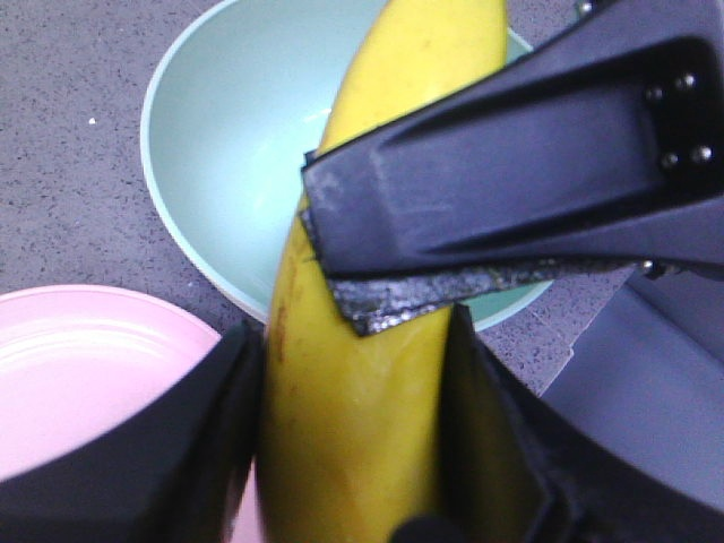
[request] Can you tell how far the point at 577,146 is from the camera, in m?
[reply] 0.092 metres
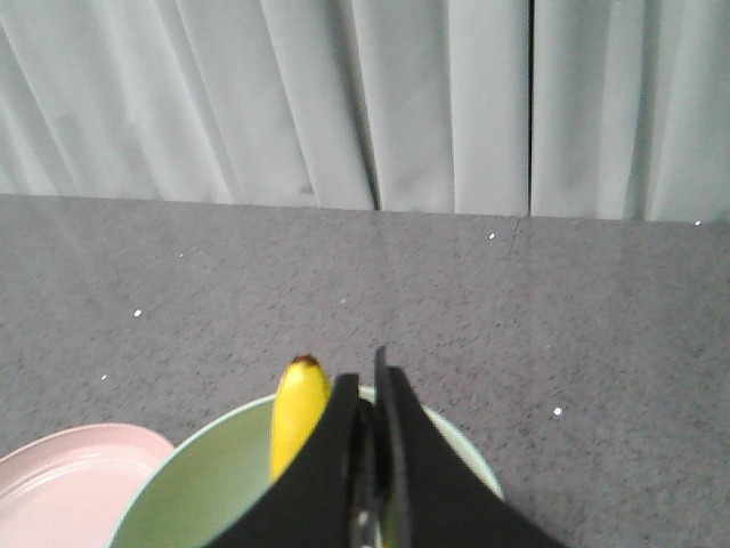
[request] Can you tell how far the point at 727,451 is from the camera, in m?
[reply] 0.384 metres
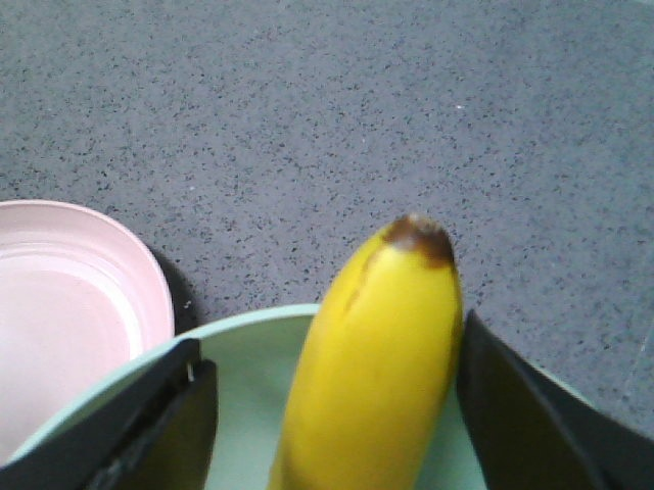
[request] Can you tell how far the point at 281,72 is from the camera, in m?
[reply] 0.389 metres
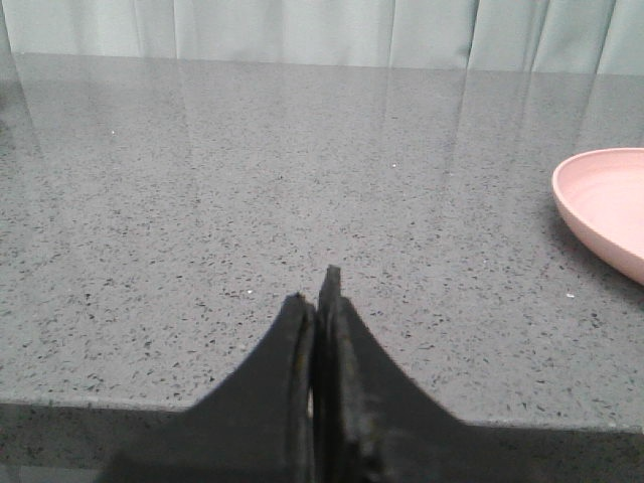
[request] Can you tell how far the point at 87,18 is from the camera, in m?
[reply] 0.729 metres
